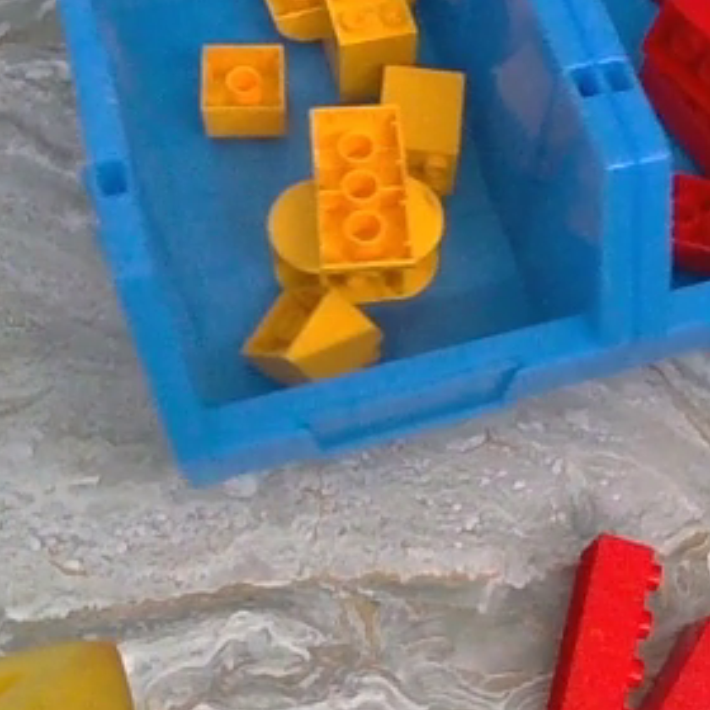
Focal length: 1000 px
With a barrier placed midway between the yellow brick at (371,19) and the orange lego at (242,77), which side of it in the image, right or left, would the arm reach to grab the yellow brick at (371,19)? Right
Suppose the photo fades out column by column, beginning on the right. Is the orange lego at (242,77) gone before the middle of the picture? No
